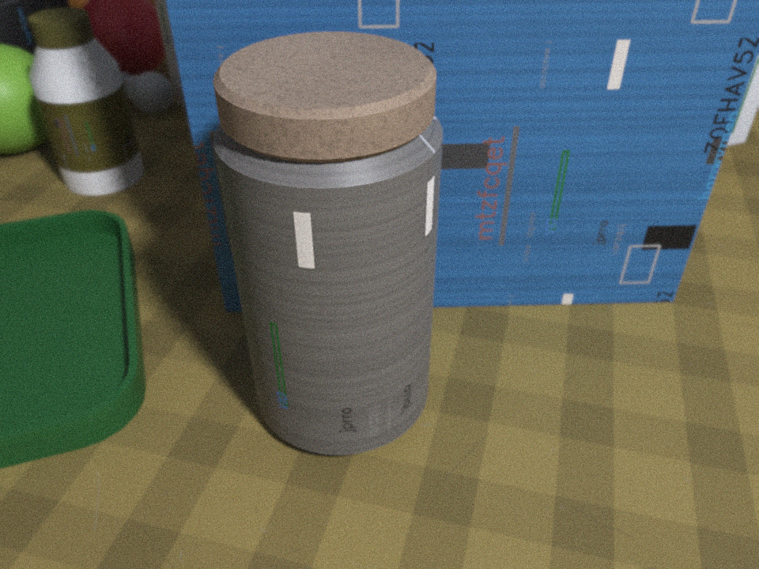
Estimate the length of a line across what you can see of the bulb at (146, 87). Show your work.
Physical size ≈ 2.8 cm
Endpoints: (146, 72), (147, 112)
Size in the image = √((147 − 146)² + (112 − 72)²) = 40 px
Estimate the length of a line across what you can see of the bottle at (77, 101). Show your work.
Physical size ≈ 4.7 cm
Endpoints: (41, 114), (122, 86)
Size in the image = √((122 − 41)² + (114 − 86)²) = 86 px
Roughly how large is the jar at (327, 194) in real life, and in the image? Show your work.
Physical size ≈ 14.4 cm
Endpoints: (327, 32), (327, 454)
Size in the image = 454 − 32 = 422 px
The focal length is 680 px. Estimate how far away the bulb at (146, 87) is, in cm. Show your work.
Distance = focal length × physical size ÷ size in the image = 680 × 2.8 ÷ 40 = 47.6 cm
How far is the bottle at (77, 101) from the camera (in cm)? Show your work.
Distance = focal length × physical size ÷ size in the image = 680 × 4.7 ÷ 86 = 37.2 cm
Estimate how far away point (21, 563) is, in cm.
22.1
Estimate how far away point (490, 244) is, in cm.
29.8
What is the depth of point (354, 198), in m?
0.181
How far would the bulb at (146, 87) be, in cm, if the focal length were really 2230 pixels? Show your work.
Distance = focal length × physical size ÷ size in the image = 2230 × 2.8 ÷ 40 = 156.1 cm
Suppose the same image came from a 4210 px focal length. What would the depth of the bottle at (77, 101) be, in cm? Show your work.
Distance = focal length × physical size ÷ size in the image = 4210 × 4.7 ÷ 86 = 230.1 cm
